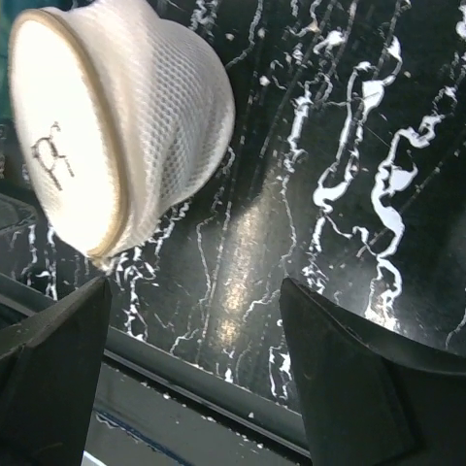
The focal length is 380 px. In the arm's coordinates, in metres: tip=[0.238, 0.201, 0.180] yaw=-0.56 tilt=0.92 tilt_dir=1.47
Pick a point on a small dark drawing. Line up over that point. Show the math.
Small dark drawing: at (48, 141)
Going straight down, the gripper lands at: (305, 247)
Error right in the image ≈ -0.146 m
Error up in the image ≈ 0.078 m
Image right, in the arm's axes = (cos(yaw), sin(yaw)) = (cos(-0.56), sin(-0.56)) = (0.847, -0.531)
Image up, in the arm's axes = (-sin(yaw), cos(yaw)) = (0.531, 0.847)
Move = error right × image right + error up × image up = -0.146 × (0.847, -0.531) + 0.078 × (0.531, 0.847) = (-0.082, 0.144) m
Goal = tip + move = (0.238, 0.201) + (-0.082, 0.144) = (0.156, 0.345) m
Distance to move = √((-0.082)² + 0.144²) = 0.166 m
Lined up before moving (within 0.02 m)? 0.166 ≥ 0.02, so no
